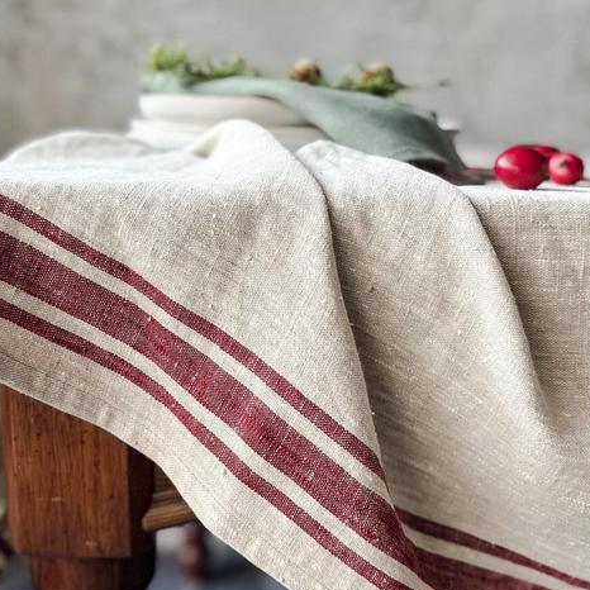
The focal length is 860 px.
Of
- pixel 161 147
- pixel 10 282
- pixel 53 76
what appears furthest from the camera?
pixel 53 76

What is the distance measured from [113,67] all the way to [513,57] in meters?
0.66

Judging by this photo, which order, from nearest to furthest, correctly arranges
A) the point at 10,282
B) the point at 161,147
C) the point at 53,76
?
the point at 10,282 < the point at 161,147 < the point at 53,76

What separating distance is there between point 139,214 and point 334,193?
10cm

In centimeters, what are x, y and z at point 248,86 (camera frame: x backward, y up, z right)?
(-72, 17, -4)

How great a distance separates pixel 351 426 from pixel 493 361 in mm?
83

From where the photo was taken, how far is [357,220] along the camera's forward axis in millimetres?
450

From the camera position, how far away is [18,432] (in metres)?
0.46

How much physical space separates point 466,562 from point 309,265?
19 centimetres

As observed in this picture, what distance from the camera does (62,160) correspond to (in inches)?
25.0

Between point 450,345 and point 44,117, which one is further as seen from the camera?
point 44,117

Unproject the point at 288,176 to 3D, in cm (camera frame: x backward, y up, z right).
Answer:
(-45, 6, 0)

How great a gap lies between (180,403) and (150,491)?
0.09 metres

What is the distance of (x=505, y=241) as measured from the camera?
0.46 meters

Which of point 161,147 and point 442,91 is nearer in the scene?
point 161,147

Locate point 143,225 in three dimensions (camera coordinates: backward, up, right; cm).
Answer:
(-42, 3, -7)

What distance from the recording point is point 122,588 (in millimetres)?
506

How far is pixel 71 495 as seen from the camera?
1.54 ft

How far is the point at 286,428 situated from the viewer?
16.4 inches

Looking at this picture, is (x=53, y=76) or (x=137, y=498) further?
(x=53, y=76)

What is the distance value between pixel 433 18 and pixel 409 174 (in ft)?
3.33

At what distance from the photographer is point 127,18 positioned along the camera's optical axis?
1380 mm

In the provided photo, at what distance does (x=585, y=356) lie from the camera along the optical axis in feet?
1.51
